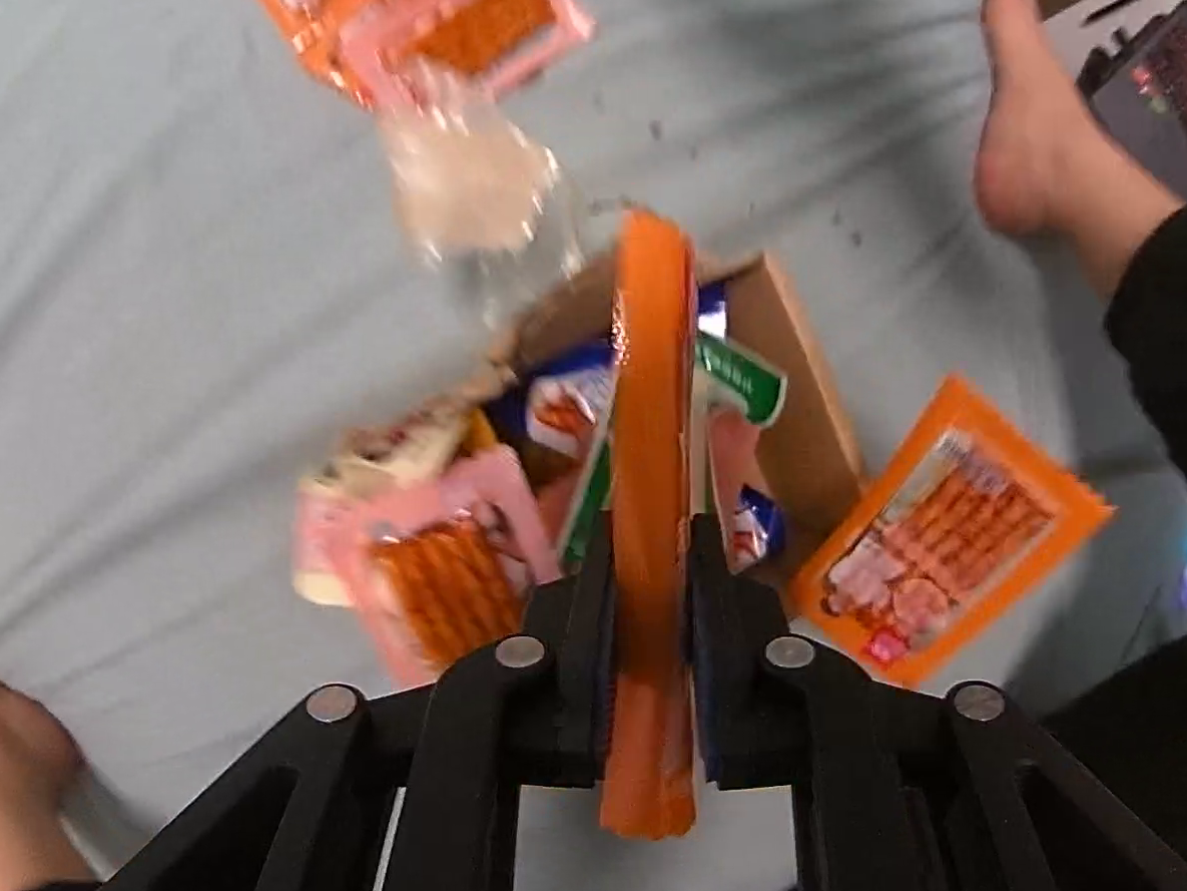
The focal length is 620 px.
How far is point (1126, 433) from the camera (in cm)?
40.8
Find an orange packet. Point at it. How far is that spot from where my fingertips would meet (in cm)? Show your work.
Where the fingertips would meet: at (655, 534), depth ≈ 13.1 cm
Orange packet: at (649, 784), depth ≈ 9.4 cm
Forward = object depth − fingertip depth = 9.4 − 13.1 = -3.7 cm
Right of the fingertips ≈ -0.1 cm
Down from the fingertips ≈ 3.9 cm
Straight-line distance = √(forward² + right² + down²) = √((-3.7)² + (-0.1)² + 3.9²) = 5.4 cm
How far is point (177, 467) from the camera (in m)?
0.19
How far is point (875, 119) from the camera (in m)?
0.32
